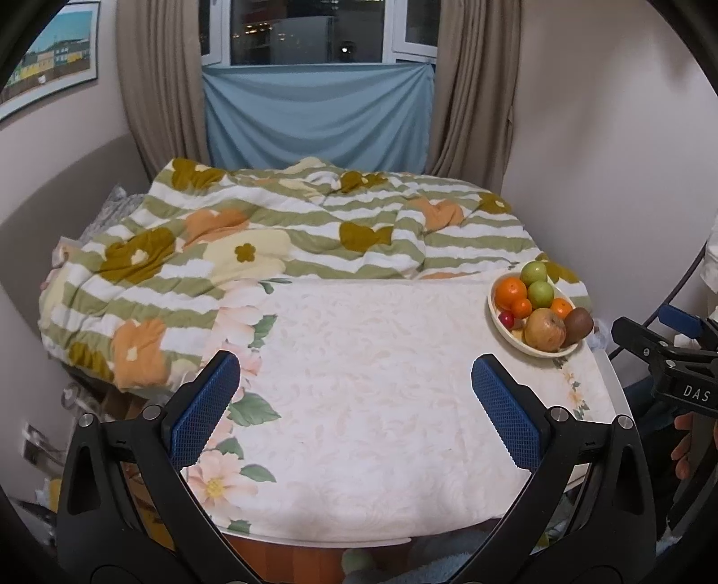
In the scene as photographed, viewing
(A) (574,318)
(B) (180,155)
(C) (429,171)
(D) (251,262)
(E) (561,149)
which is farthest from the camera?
(C) (429,171)

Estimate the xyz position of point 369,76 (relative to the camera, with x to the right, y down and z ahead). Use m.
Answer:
(0.065, -1.070, 1.212)

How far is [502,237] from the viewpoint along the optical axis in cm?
93.0

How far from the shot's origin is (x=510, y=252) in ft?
2.880

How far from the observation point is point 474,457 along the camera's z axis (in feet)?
0.851

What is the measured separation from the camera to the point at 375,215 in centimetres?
100.9

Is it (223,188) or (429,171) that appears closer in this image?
(223,188)

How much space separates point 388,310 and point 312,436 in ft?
0.754

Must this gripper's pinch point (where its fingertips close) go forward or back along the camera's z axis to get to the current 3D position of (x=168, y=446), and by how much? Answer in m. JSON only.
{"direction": "back", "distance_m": 0.077}

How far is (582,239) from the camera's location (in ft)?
2.638

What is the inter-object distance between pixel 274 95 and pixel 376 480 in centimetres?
163.6

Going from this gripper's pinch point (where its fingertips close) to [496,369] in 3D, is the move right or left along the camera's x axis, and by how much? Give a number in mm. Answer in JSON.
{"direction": "right", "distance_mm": 54}

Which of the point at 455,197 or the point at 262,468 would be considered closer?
the point at 262,468

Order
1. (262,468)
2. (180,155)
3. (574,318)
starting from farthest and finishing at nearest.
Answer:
(180,155)
(574,318)
(262,468)

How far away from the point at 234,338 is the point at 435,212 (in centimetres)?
85.2

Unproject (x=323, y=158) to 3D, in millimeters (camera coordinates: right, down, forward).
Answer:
(-195, -681, 1513)

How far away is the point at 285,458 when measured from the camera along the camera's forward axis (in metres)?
0.259

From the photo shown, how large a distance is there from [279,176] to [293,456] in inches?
46.87

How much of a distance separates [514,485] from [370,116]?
1630mm

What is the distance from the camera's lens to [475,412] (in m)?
0.306

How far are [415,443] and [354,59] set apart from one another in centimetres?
163.6

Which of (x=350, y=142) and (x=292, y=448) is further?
(x=350, y=142)

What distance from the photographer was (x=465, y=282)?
50.2 centimetres

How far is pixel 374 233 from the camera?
0.906 metres

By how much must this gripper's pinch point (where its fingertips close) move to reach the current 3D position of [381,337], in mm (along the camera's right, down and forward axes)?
(37, 56, 269)

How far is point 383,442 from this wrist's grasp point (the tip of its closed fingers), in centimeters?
22.3

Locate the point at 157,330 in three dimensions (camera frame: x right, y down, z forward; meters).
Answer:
(-0.532, 0.149, 0.587)
